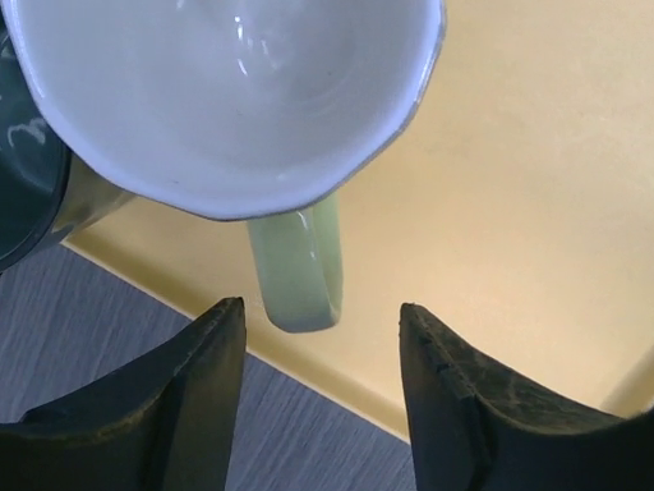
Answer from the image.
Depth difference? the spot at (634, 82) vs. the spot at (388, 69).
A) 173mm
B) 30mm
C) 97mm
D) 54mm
C
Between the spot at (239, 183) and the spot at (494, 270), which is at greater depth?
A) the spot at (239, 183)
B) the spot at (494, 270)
B
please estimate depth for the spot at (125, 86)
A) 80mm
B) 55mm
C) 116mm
C
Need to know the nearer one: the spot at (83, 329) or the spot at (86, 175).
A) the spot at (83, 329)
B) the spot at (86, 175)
B
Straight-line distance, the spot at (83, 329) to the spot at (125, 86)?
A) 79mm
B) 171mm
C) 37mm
B
